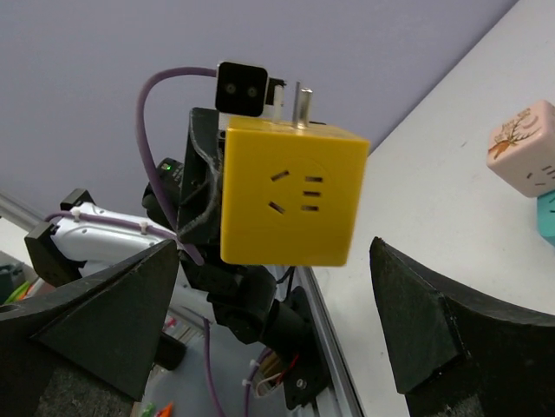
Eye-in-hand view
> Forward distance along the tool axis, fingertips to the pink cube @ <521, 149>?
Approximately 14.0 cm
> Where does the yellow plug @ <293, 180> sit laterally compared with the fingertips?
Right by 0.9 cm
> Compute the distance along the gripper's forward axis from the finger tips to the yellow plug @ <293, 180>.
Approximately 1.6 cm
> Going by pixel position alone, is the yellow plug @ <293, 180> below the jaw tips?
No
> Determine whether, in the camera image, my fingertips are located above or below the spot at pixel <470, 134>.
Below
